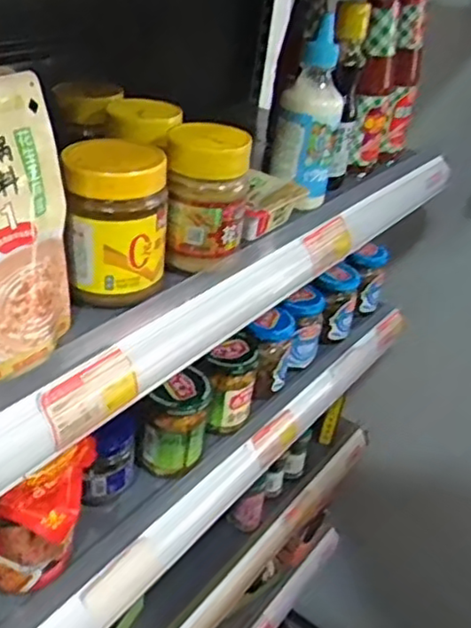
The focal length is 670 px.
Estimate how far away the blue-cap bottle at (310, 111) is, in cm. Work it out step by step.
Edge pixels: (334, 22), (297, 205)
Real size ≈ 17.5 cm
Size in the image = sqrt((334 - 297)^2 + (205 - 22)^2) = 187 px
Distance from the camera = focal length * real size / size in the image = 670 * 17.5 / 187 = 62.7 cm
